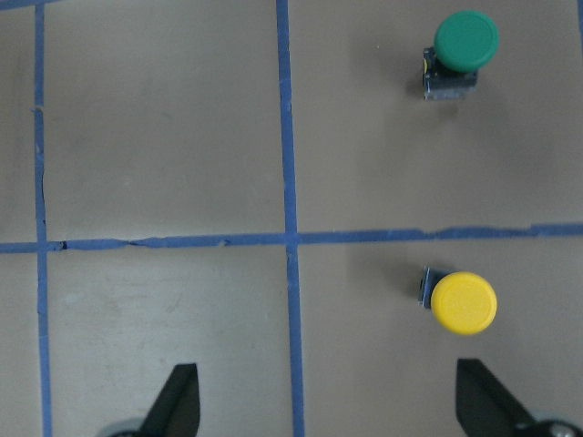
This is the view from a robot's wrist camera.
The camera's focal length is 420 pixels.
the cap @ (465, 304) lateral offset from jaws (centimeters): 9.4 to the right
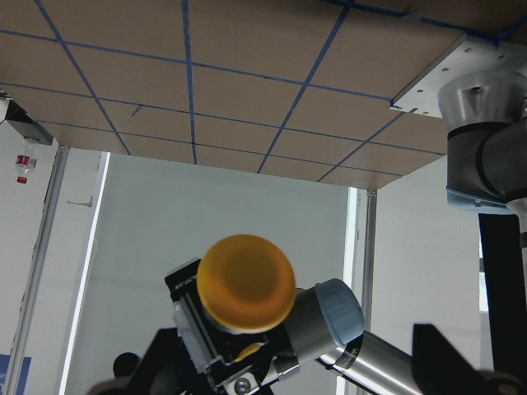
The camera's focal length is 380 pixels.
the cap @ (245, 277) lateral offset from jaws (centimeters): 1.9 to the left
